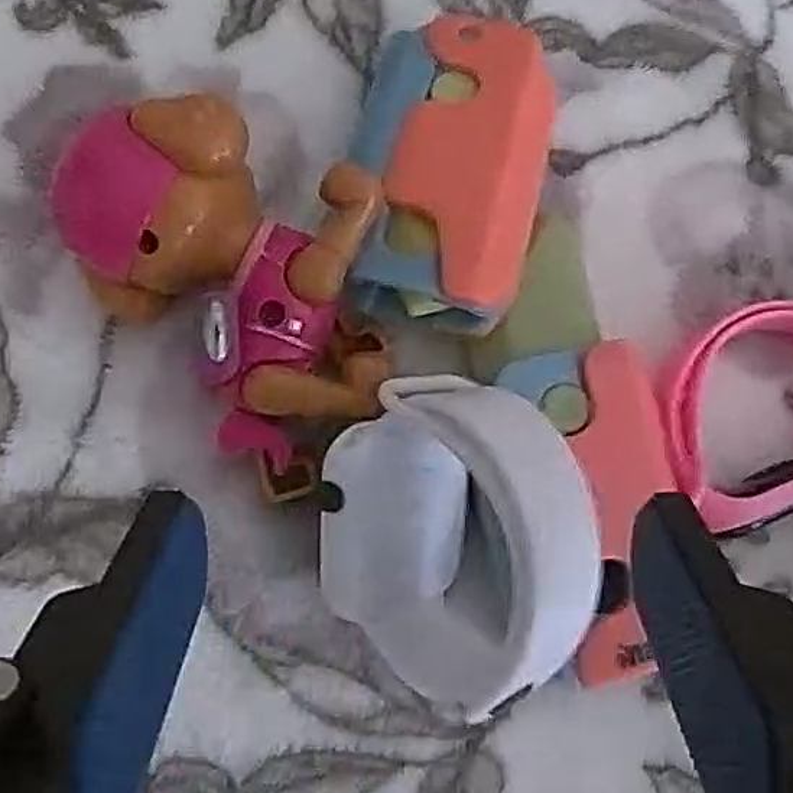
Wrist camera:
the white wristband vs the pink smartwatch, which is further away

pink smartwatch

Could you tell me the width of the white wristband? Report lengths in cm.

5.6

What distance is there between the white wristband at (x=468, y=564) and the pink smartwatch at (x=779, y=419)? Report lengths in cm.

9.9

